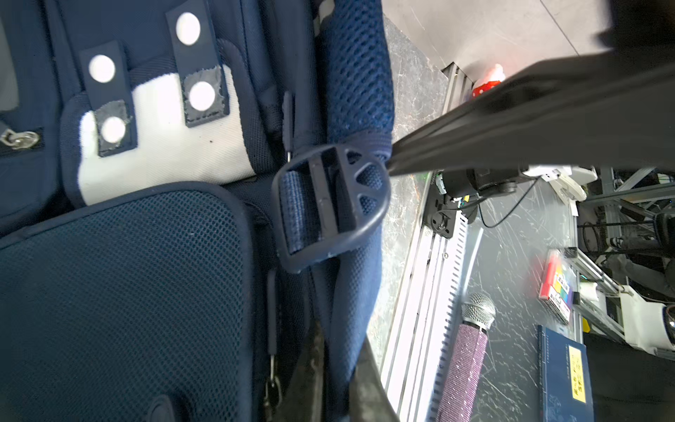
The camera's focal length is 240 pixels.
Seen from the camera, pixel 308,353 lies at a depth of 2.6 in.
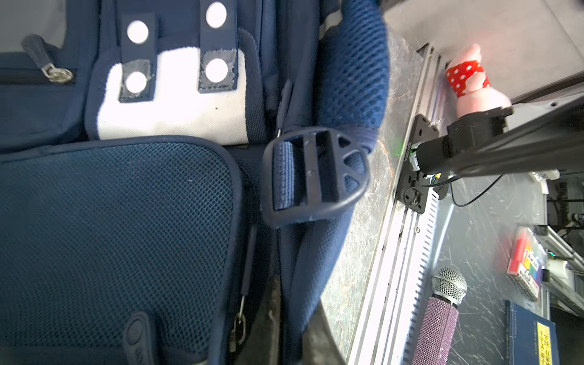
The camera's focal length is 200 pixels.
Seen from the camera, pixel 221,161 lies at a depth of 4.0 in.
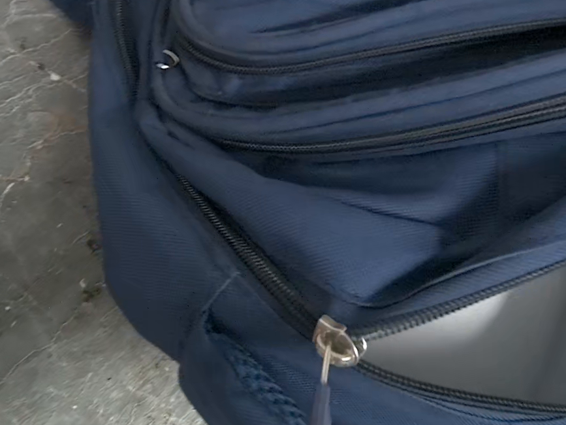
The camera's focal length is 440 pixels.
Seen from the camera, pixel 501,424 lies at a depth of 4.8 in.
